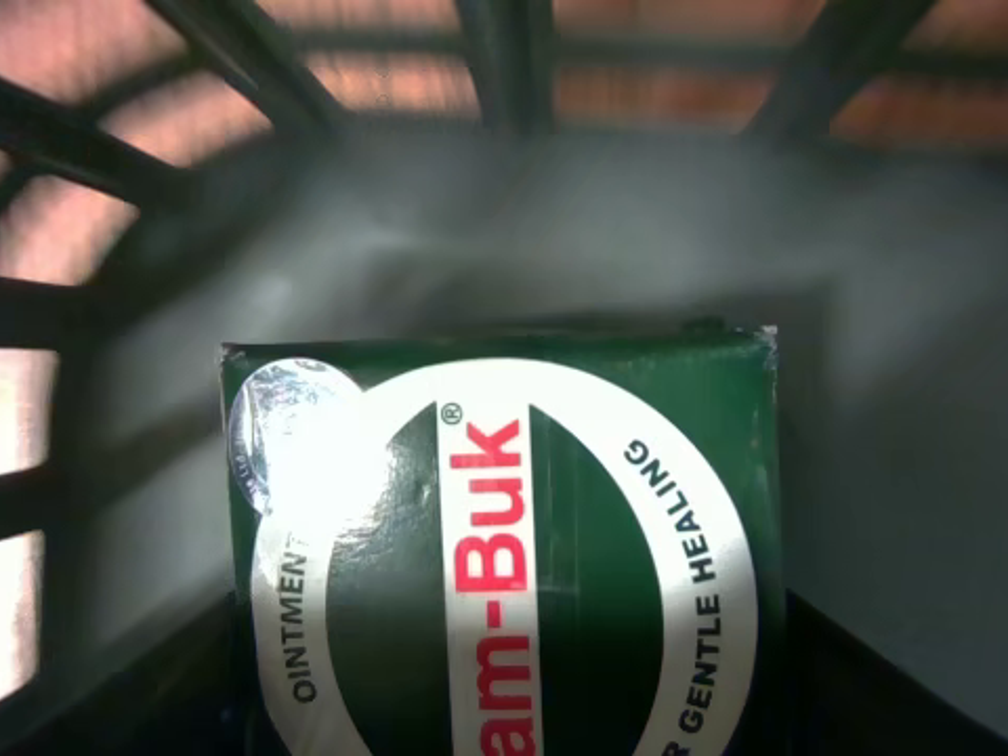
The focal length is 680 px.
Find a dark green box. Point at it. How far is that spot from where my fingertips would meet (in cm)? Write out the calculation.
Where the fingertips would meet: pixel (491, 620), depth ≈ 9.5 cm
Dark green box: pixel (528, 610), depth ≈ 6.9 cm
Ahead = object depth − fingertip depth = 6.9 − 9.5 = -2.6 cm
Right of the fingertips ≈ 0.4 cm
Down from the fingertips ≈ -1.0 cm
Straight-line distance = √(ahead² + right² + down²) = √((-2.6)² + 0.4² + (-1.0)²) = 2.8 cm
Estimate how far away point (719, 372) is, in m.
0.07
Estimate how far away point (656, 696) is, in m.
0.07
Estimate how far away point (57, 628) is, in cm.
11.0
